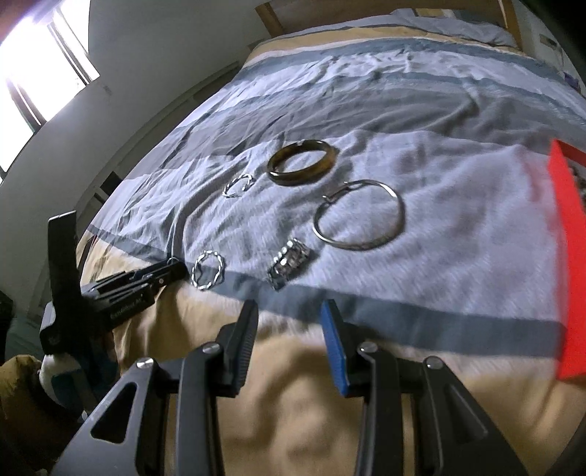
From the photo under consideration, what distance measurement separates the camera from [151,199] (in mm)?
360

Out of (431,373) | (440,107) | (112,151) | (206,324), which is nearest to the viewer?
(431,373)

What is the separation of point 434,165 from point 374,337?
0.153 metres

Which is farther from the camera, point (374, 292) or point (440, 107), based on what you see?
point (440, 107)

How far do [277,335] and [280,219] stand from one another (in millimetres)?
98

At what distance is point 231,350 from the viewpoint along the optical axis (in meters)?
0.077

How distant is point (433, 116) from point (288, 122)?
0.209 metres

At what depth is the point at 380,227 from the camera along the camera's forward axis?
0.490 ft

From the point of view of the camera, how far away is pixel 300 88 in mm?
401

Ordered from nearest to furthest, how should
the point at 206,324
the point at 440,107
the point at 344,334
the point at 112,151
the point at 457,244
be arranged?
the point at 344,334 < the point at 457,244 < the point at 206,324 < the point at 440,107 < the point at 112,151

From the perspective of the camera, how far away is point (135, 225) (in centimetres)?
32.5

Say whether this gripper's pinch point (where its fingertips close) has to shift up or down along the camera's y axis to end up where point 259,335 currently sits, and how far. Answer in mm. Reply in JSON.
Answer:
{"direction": "down", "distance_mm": 23}

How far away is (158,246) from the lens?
0.254 metres

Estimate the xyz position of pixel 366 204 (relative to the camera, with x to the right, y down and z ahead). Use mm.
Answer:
(59, -32, 166)

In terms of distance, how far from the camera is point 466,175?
0.458 feet

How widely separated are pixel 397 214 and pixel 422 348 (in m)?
0.094

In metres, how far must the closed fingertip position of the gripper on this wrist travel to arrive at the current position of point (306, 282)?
0.026

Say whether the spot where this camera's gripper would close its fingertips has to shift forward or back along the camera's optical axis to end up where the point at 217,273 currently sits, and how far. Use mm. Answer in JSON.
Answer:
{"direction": "forward", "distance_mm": 63}

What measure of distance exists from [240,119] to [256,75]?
2.014ft

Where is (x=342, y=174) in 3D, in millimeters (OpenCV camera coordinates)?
(48, -66, 194)

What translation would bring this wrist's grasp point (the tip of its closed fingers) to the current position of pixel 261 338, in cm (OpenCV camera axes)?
(-2.0, 2.5, 1.1)

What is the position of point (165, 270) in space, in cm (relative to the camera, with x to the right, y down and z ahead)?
(-12.6, 2.5, 20.4)

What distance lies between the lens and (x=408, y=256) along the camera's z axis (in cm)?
12.9

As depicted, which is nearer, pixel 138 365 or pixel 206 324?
pixel 138 365

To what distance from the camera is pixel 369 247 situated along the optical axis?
0.473ft

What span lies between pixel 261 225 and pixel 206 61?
1.897m
